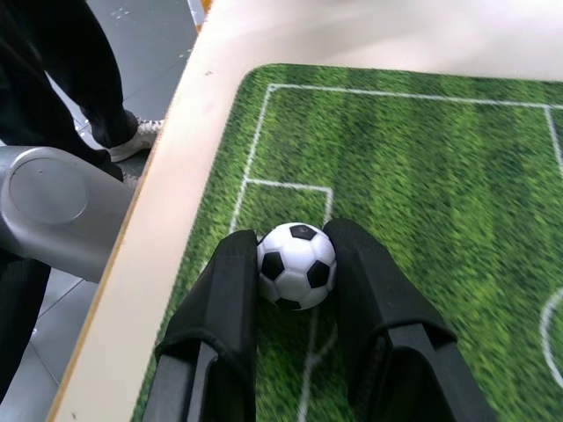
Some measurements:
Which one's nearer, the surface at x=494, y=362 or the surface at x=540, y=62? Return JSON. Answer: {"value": "surface at x=494, y=362"}
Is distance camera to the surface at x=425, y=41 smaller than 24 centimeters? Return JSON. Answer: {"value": true}
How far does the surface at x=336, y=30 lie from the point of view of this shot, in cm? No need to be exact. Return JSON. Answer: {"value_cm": 16}
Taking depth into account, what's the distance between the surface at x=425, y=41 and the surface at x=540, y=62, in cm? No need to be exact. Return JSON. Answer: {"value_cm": 4}
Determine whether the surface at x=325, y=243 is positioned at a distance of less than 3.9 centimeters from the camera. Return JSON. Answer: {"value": false}
